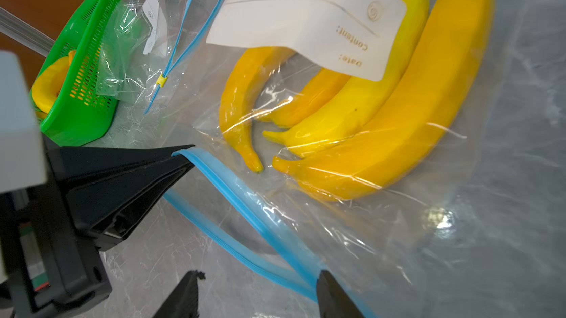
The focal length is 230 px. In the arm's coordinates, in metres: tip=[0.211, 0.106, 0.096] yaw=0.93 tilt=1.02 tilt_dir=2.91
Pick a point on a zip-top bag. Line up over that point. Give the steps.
Zip-top bag: at (379, 236)
Going straight down, the gripper lands at: (325, 277)
Offset right in the image ≈ 0.040 m
Offset up in the image ≈ 0.023 m
Image right, in the arm's axes = (cos(yaw), sin(yaw)) = (cos(0.93), sin(0.93)) = (0.598, 0.802)
Image up, in the arm's axes = (-sin(yaw), cos(yaw)) = (-0.802, 0.598)
Move = offset right × image right + offset up × image up = 0.040 × (0.598, 0.802) + 0.023 × (-0.802, 0.598) = (0.005, 0.046) m
Target = tip + move = (0.211, 0.106) + (0.005, 0.046) = (0.216, 0.152) m
Distance to move = √(0.005² + 0.046²) = 0.046 m
Already lined up (within 0.02 m)? 0.046 ≥ 0.02, so no
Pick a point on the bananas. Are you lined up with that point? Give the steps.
Bananas: at (397, 114)
Going straight down, the gripper lands at: (325, 277)
Offset right in the image ≈ 0.066 m
Offset up in the image ≈ 0.090 m
Image right, in the arm's axes = (cos(yaw), sin(yaw)) = (cos(0.93), sin(0.93)) = (0.598, 0.802)
Image up, in the arm's axes = (-sin(yaw), cos(yaw)) = (-0.802, 0.598)
Move = offset right × image right + offset up × image up = 0.066 × (0.598, 0.802) + 0.090 × (-0.802, 0.598) = (-0.033, 0.107) m
Target = tip + move = (0.211, 0.106) + (-0.033, 0.107) = (0.178, 0.213) m
Distance to move = √((-0.033)² + 0.107²) = 0.112 m
Lined up (within 0.02 m)? 0.112 ≥ 0.02, so no
